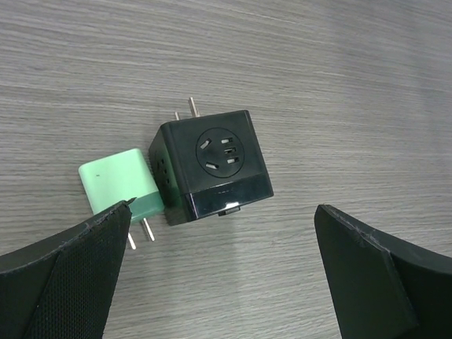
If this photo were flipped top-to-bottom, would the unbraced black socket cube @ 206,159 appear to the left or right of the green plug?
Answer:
right
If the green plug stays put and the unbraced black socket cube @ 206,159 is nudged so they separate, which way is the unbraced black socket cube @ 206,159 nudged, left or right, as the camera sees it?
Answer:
right
